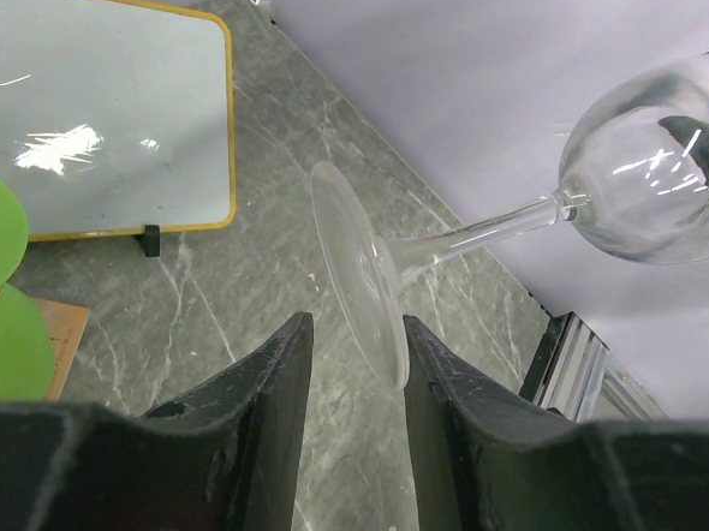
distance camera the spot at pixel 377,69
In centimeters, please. ~72.2 centimeters
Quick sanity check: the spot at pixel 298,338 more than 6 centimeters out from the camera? yes
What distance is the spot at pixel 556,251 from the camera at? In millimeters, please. ~740 millimeters
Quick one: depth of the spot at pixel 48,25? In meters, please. ~0.386 meters
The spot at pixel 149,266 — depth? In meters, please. ~0.473 meters
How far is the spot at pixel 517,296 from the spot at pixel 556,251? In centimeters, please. ~9.6 centimeters
